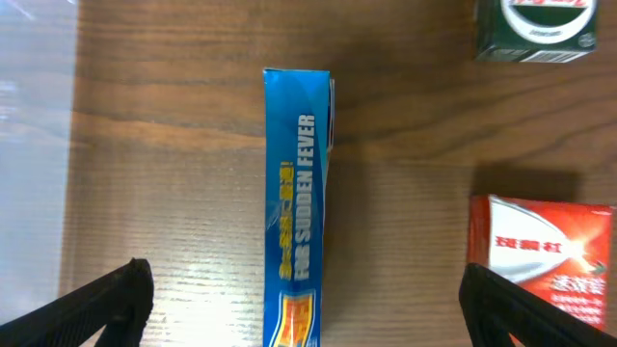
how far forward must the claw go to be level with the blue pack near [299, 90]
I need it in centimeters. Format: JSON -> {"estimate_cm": 4.4}
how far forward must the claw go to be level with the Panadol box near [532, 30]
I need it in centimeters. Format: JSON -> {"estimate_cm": 13.6}
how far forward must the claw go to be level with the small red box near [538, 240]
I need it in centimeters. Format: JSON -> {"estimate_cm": 7.6}
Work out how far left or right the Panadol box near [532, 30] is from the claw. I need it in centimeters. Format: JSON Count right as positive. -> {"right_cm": 13.7}
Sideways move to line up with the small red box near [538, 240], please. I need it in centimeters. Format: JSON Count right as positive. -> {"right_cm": 13.4}
